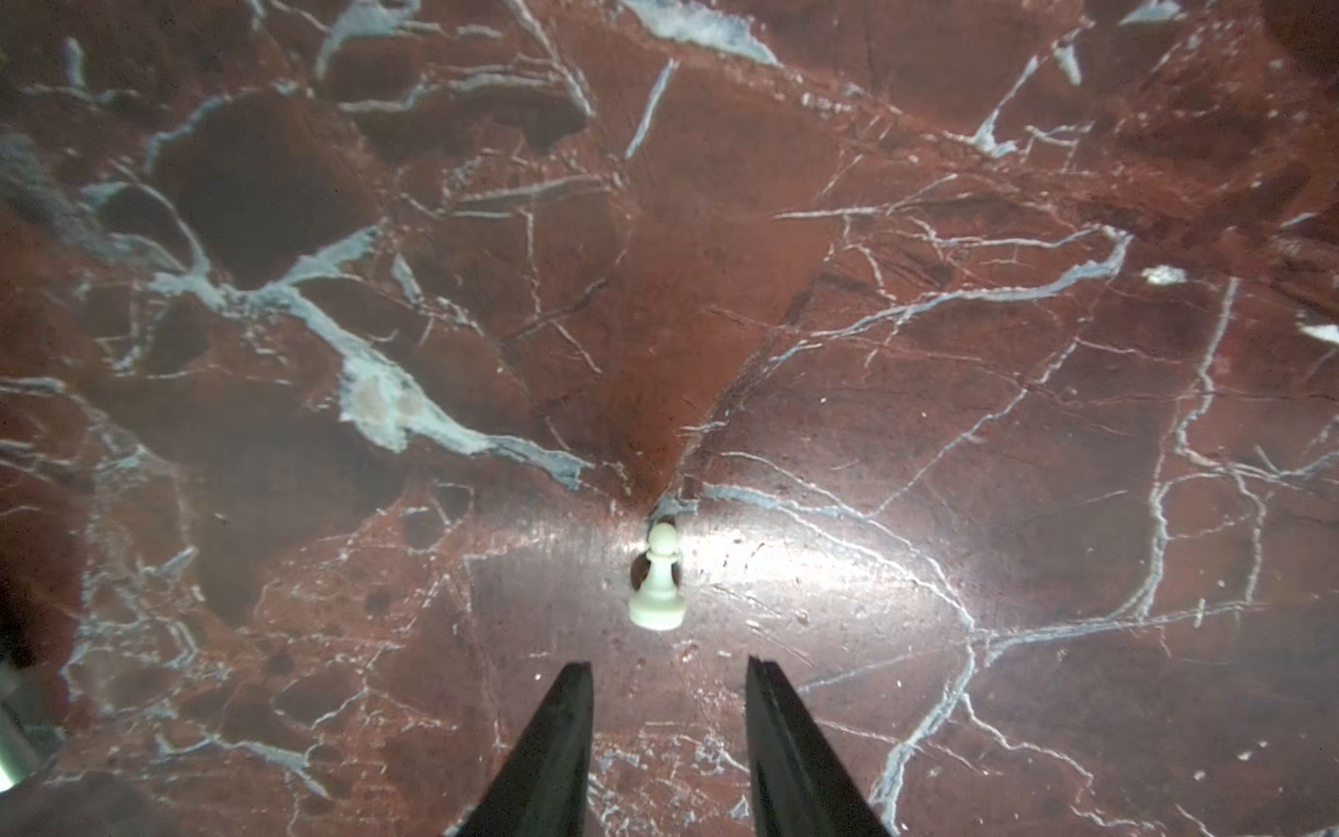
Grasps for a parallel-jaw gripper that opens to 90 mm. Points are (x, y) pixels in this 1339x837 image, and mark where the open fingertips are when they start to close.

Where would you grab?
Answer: [[580, 566], [740, 590]]

